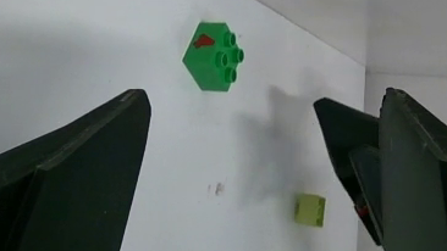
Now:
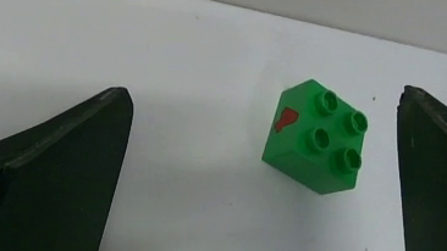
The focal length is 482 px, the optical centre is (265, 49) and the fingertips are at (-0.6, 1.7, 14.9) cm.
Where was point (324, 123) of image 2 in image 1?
[225, 50]
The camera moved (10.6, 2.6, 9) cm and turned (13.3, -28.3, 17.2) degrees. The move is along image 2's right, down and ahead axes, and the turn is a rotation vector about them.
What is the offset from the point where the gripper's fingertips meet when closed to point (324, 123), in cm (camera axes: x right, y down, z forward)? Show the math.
In image 1: (225, 50)
Lens distortion: small
Without the rotation = (225, 50) rotated by (-13.3, 28.3, -17.2) degrees = (496, 144)
Parallax in x = 496 - 324 = 172 px
Pixels from centre = 496 - 265 = 231 px
Depth = (focal length * move right - pixels from centre * move ahead) / parallax = (482 * 10.6 - 231 * 9) / 172 = (5109.2 - 2079) / 172 = 3030.2 / 172 = 17.6 cm
Right of the camera = (x - centre x) * depth / focal length = (324 - 265) * 17.6 / 482 = 2.2 cm
Down from the camera = (y - centre y) * depth / focal length = (123 - 49) * 17.6 / 482 = 2.7 cm
Offset = (right, down, depth) - fingertips = (2.2, 2.7, 17.6) - (-0.6, 1.7, 14.9) = (2.8, 1.0, 2.7) cm
Is that point where the fingertips would close? no
